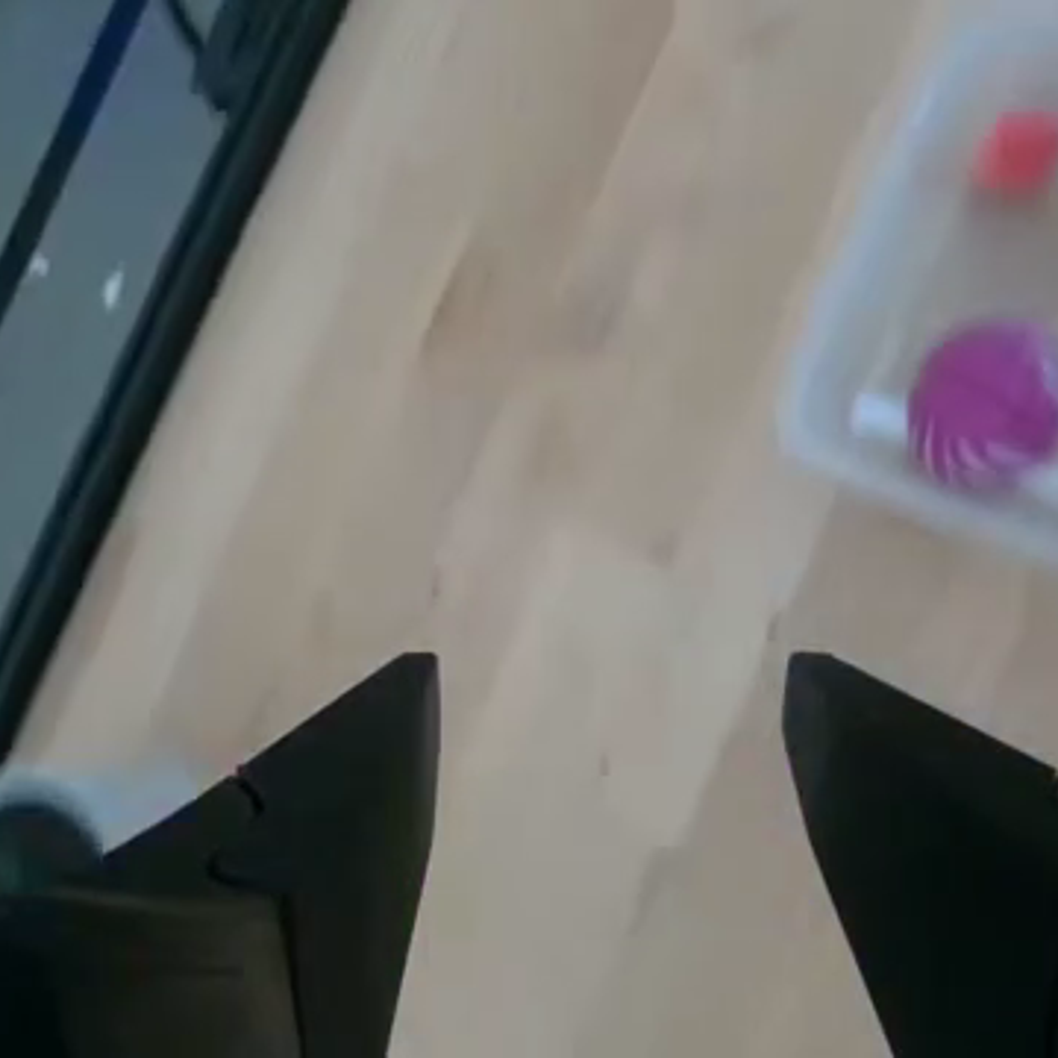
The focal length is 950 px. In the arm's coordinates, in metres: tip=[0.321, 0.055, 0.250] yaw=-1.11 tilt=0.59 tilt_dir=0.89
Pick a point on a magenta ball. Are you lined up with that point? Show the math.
Magenta ball: pixel (991, 395)
Going straight down, the gripper lands at: (749, 708)
Error right in the image ≈ 0.083 m
Error up in the image ≈ 0.097 m
Image right, in the arm's axes = (cos(yaw), sin(yaw)) = (cos(-1.11), sin(-1.11)) = (0.445, -0.896)
Image up, in the arm's axes = (-sin(yaw), cos(yaw)) = (0.896, 0.445)
Move = error right * image right + error up * image up = 0.083 * (0.445, -0.896) + 0.097 * (0.896, 0.445) = (0.124, -0.031) m
New position = tip + move = (0.321, 0.055) + (0.124, -0.031) = (0.445, 0.024) m
Distance to move = sqrt(0.124^2 + (-0.031)^2) = 0.128 m
Lined up (within 0.02 m)? 0.128 >= 0.02, so no
